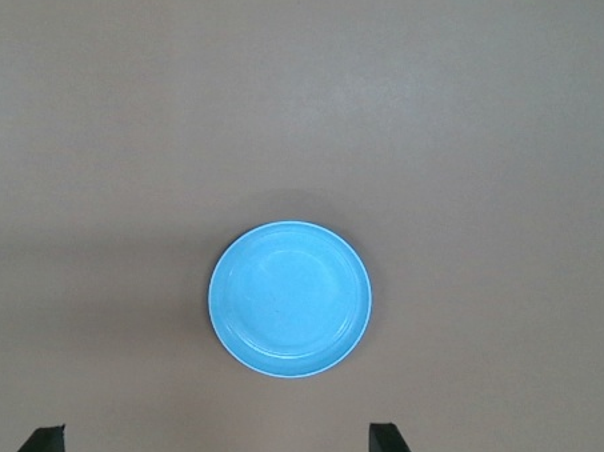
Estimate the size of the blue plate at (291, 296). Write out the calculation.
Physical span ≈ 19.8 cm
Edge pixels: (208, 299), (371, 299)
Span in pixels = 371 − 208 = 163 px
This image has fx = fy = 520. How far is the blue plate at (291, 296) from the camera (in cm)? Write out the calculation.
Distance = focal length × physical span ÷ span in pixels = 520 × 19.8 ÷ 163 = 63.2 cm
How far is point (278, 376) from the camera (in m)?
0.67
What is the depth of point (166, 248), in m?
0.65
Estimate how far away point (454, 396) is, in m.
0.67
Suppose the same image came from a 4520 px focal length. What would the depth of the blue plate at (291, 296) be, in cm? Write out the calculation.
Distance = focal length × physical span ÷ span in pixels = 4520 × 19.8 ÷ 163 = 549.1 cm
